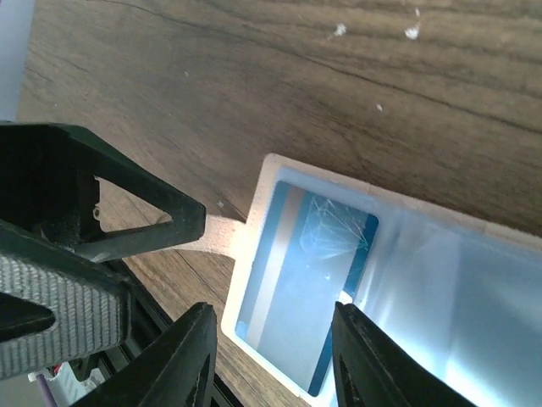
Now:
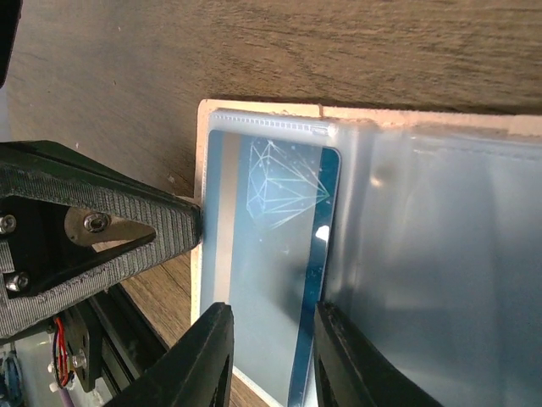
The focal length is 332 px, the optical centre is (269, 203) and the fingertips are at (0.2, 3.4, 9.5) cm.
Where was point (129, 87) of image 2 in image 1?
[187, 122]
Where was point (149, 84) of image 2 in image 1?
[211, 125]
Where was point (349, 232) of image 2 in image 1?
[376, 273]
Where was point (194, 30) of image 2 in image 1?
[264, 99]
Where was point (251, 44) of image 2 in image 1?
[314, 124]
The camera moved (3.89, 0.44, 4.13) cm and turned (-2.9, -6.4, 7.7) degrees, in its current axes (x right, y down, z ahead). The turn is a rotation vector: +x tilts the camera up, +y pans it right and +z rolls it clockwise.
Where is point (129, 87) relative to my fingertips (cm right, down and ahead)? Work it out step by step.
In image 1: (187, 122)
Lens distortion: small
Corrected for the turn = (187, 122) rotated by (2.9, 6.4, -7.7) degrees = (214, 115)
Disparity in x = 214 − 129 = 85 px
Pixels from centre = 214 − 269 = -55 px
Depth = (focal length × move right − pixels from centre × move ahead) / disparity = (332 × 3.89 − (-55) × 4.13) / 85 = (1291.48 − (-227.15)) / 85 = 1518.63 / 85 = 17.9 cm
Right of the camera = (x − centre x) × depth / focal length = (129 − 269) × 17.9 / 332 = -7.5 cm
Down from the camera = (y − centre y) × depth / focal length = (87 − 203) × 17.9 / 332 = -6.3 cm
Offset = (right, down, depth) − fingertips = (-7.5, -6.3, 17.9) − (0.2, 3.4, 9.5) = (-7.7, -9.7, 8.4) cm
If I closed now, would that point be between the fingertips? no
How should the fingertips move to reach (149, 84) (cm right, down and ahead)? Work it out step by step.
In image 1: (211, 125)
Lens distortion: small
Corrected for the turn = (211, 125) rotated by (2.9, 6.4, -7.7) degrees = (237, 114)
Disparity in x = 237 − 149 = 88 px
Pixels from centre = 237 − 269 = -32 px
Depth = (focal length × move right − pixels from centre × move ahead) / disparity = (332 × 3.89 − (-32) × 4.13) / 88 = (1291.48 − (-132.16)) / 88 = 1423.64 / 88 = 16.2 cm
Right of the camera = (x − centre x) × depth / focal length = (149 − 269) × 16.2 / 332 = -5.9 cm
Down from the camera = (y − centre y) × depth / focal length = (84 − 203) × 16.2 / 332 = -5.8 cm
Offset = (right, down, depth) − fingertips = (-5.9, -5.8, 16.2) − (0.2, 3.4, 9.5) = (-6.1, -9.2, 6.7) cm
If I closed now, would that point be between the fingertips? no
